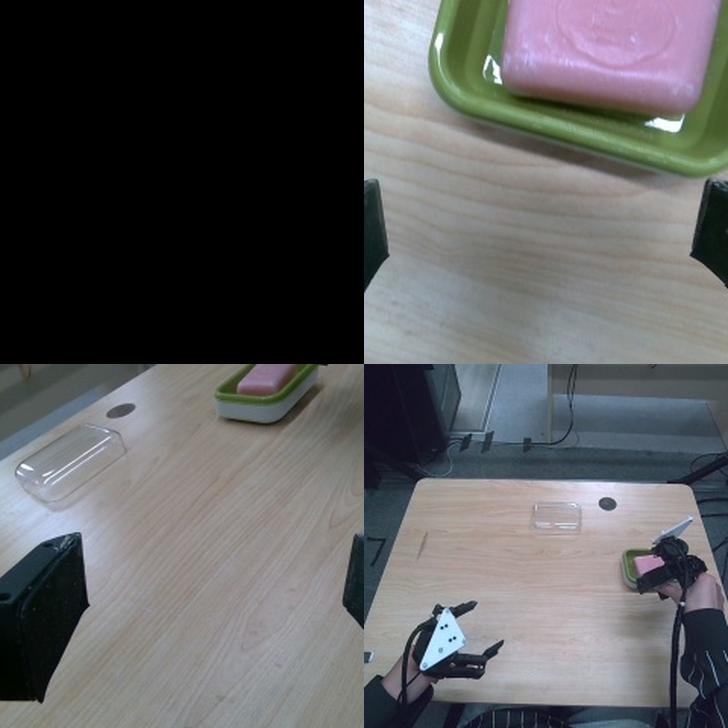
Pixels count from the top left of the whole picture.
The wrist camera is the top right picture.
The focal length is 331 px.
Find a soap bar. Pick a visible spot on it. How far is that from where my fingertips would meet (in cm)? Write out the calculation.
Where the fingertips would meet: at (547, 201), depth ≈ 11.2 cm
Soap bar: at (608, 44), depth ≈ 11.5 cm
Ahead = object depth - fingertip depth = 11.5 - 11.2 = 0.3 cm
Right of the fingertips ≈ 2.2 cm
Down from the fingertips ≈ -5.4 cm
Straight-line distance = √(ahead² + right² + down²) = √(0.3² + 2.2² + (-5.4)²) = 5.8 cm
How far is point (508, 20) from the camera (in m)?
0.118
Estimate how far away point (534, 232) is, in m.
0.159
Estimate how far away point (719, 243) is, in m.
0.082
